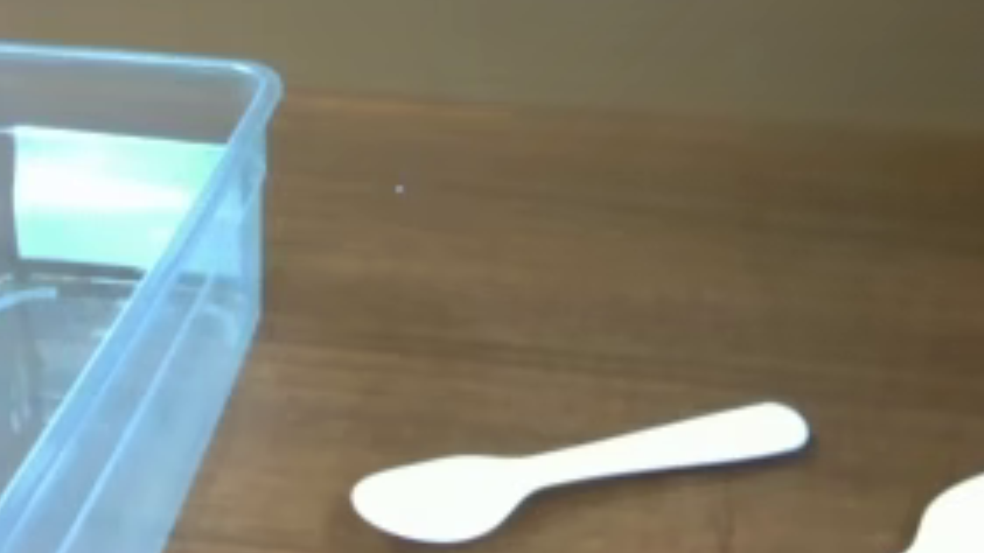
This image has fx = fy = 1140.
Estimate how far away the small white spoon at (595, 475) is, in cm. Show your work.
True size ≈ 15.3 cm
Edge pixels: (361, 515), (807, 439)
Size in the image = sqrt((807 - 361)^2 + (515 - 439)^2) = 452 px
Depth = focal length * true size / size in the image = 1140 * 15.3 / 452 = 38.6 cm
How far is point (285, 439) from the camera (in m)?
0.378
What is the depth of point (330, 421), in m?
0.386
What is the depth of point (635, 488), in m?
0.367
